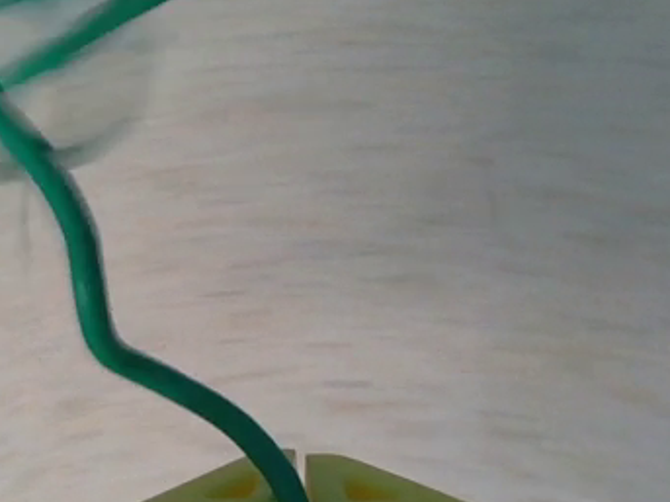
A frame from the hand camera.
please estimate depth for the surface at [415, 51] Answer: 0.170m
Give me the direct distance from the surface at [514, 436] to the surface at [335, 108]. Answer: 0.082m
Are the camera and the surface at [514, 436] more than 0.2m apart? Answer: No
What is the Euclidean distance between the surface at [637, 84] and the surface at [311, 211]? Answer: 0.075m
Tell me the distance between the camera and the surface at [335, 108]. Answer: 0.177m
